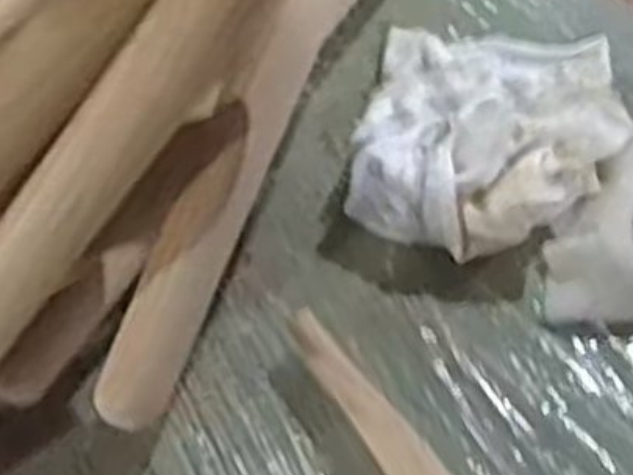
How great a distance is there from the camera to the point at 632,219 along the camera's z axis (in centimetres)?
60.2

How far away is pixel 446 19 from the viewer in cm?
74.3

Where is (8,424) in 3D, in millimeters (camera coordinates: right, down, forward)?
(-159, 99, 653)

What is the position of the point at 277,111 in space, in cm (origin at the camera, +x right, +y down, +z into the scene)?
(-1.7, -6.2, 56.7)

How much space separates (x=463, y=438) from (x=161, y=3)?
271 mm

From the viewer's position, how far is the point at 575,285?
2.021ft

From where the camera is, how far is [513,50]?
0.69 meters

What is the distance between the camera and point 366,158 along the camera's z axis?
63.8 cm

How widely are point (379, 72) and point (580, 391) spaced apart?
23.3 centimetres

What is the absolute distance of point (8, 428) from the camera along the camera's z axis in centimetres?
65.3

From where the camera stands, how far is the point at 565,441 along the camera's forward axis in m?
0.59

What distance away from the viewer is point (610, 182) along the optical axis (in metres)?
0.62

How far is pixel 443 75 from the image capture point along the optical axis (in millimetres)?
672

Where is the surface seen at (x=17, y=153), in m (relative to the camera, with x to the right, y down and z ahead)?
(-0.129, -0.038, 0.543)
